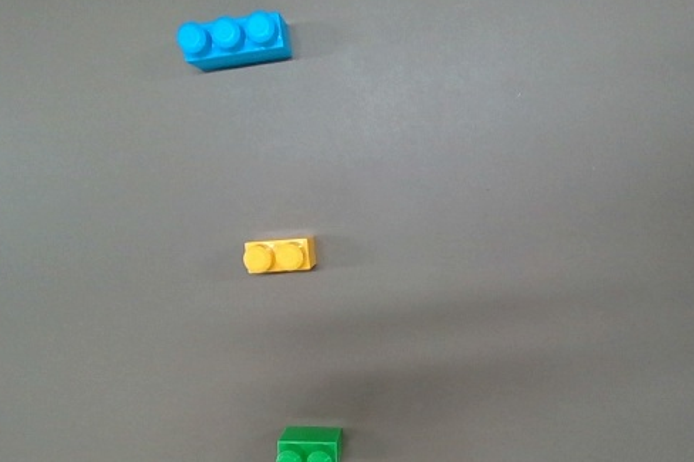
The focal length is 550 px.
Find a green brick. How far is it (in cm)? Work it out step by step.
Location: (305, 447)
Edge pixels: (278, 448), (341, 451)
Apparent size = sqrt((341 - 278)^2 + (451 - 448)^2) = 63 px
Real size: about 6.5 cm
Distance from the camera = focal length * real size / apparent size = 550 * 6.5 / 63 = 56.7 cm
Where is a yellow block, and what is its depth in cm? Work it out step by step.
Location: (263, 255)
Edge pixels: (243, 258), (314, 253)
Apparent size = sqrt((314 - 243)^2 + (258 - 253)^2) = 71 px
Real size: about 6.8 cm
Distance from the camera = focal length * real size / apparent size = 550 * 6.8 / 71 = 52.7 cm
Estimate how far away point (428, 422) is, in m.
0.608
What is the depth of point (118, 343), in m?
0.601
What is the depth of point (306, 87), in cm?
54.7
